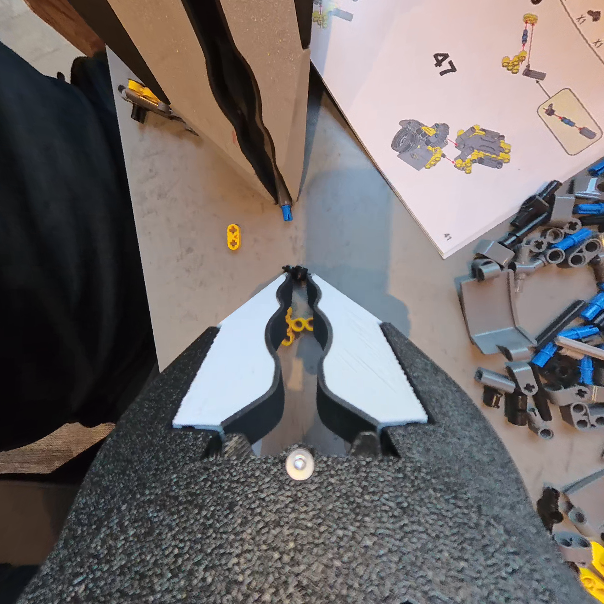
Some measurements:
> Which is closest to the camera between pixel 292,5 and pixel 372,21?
Pixel 292,5.
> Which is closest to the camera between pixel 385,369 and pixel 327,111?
Pixel 385,369.
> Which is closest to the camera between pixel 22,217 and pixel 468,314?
Pixel 468,314.
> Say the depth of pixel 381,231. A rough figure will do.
Around 14cm.
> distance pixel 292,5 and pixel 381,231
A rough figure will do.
Around 10cm.
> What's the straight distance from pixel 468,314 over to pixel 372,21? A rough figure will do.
Around 16cm.
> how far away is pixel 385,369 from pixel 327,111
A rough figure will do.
Around 14cm.
